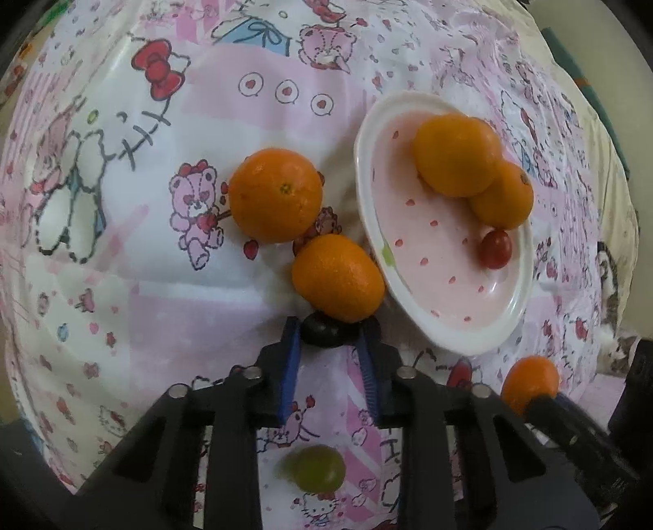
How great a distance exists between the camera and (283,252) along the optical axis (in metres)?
0.125

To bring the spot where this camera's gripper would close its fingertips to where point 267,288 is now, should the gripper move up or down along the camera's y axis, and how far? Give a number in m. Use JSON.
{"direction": "up", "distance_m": 0.022}

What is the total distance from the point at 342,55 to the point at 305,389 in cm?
22.0

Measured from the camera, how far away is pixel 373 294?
10.6 centimetres

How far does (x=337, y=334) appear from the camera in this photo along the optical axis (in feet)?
0.369

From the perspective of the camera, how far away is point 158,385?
0.281ft

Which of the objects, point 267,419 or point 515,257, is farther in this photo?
point 515,257

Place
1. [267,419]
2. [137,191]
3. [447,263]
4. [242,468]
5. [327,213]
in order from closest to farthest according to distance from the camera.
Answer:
[242,468] < [267,419] < [137,191] < [327,213] < [447,263]

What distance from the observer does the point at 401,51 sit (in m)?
0.155

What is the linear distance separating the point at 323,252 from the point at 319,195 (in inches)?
1.07

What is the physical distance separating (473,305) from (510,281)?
52 millimetres

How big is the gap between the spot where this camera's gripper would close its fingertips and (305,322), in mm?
19

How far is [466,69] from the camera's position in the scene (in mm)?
201

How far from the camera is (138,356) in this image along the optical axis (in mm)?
84

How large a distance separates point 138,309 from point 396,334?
5.51 inches

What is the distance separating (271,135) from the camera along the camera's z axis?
120 millimetres

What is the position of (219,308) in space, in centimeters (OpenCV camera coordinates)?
(-5.0, 2.2, 10.7)

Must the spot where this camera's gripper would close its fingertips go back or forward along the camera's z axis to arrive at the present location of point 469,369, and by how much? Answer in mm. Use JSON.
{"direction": "forward", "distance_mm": 32}

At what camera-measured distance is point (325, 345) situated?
0.373ft

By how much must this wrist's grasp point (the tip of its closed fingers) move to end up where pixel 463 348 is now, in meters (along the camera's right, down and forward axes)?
(0.083, 0.018, 0.001)

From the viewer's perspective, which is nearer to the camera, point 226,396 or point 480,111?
point 226,396

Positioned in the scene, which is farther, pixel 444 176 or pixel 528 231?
pixel 528 231

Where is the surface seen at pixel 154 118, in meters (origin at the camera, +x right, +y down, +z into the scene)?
(-0.087, -0.072, 0.089)

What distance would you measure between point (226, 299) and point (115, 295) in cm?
5.4

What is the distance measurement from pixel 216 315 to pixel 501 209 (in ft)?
0.653

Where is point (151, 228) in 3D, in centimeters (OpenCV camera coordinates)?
(-7.8, -1.5, 9.1)

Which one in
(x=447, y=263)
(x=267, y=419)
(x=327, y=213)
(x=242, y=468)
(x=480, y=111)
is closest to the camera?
(x=242, y=468)
